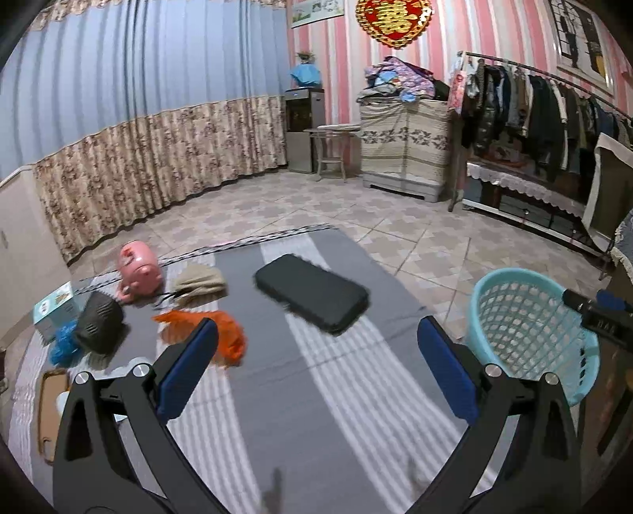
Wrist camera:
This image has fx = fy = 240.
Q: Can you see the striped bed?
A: Yes
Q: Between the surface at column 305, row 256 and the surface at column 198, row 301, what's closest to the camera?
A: The surface at column 198, row 301
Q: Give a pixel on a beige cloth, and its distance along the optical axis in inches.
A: column 200, row 283, 12.2 inches
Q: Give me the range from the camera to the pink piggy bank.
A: About 11.5 inches
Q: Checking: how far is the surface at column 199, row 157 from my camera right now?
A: About 84.1 inches
